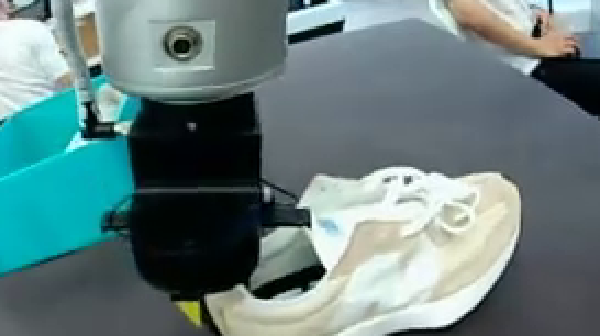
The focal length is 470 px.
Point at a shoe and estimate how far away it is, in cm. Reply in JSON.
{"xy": [412, 249], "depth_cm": 31.9}
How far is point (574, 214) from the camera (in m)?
0.41
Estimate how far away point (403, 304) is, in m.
0.33
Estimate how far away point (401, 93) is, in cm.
72.2
